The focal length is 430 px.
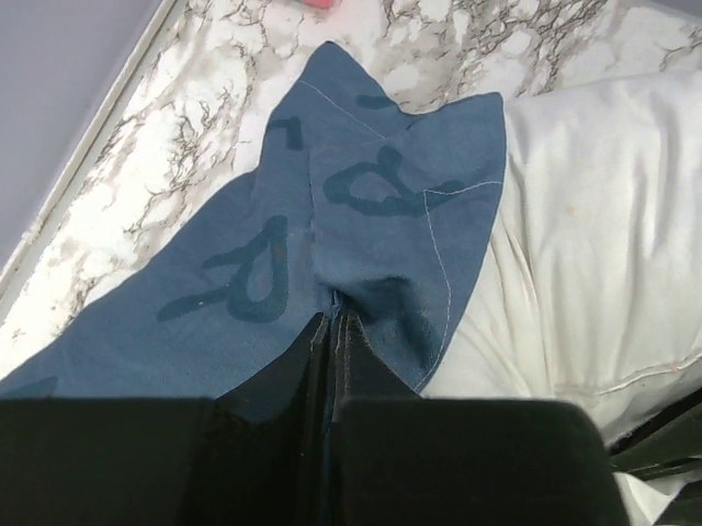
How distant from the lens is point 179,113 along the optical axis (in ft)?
1.612

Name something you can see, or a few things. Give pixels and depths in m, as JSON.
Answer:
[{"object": "pillow", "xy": [592, 241], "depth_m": 0.179}]

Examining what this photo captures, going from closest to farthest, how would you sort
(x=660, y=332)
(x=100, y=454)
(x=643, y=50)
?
1. (x=100, y=454)
2. (x=660, y=332)
3. (x=643, y=50)

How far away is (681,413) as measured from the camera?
0.163m

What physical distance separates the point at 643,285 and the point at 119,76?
1.887 ft

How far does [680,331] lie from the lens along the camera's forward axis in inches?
6.39

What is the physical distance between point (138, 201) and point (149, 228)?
36mm

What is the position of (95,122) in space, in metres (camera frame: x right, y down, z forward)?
(-0.307, -0.174, 0.504)

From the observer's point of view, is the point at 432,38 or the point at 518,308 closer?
the point at 518,308

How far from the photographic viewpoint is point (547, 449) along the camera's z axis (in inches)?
1.21

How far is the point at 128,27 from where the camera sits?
0.503 m

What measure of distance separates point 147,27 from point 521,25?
0.434 metres

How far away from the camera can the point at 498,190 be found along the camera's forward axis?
0.620 ft

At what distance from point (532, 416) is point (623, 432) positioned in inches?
7.53

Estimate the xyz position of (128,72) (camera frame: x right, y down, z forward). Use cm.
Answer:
(-27.1, -23.5, 50.9)

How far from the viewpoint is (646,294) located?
6.57 inches

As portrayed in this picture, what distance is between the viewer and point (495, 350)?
0.593ft

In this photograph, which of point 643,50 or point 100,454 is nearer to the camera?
point 100,454
